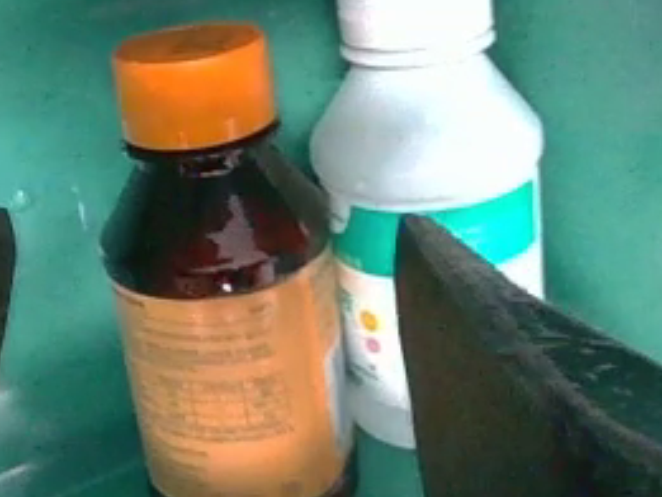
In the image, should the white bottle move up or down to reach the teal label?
down
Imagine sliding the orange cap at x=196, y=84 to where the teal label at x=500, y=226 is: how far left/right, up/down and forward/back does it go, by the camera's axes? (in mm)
56 mm right, then 26 mm down, then 16 mm forward
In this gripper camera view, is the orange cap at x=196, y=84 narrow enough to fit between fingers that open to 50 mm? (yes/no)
yes
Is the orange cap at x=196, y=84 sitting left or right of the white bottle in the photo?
left
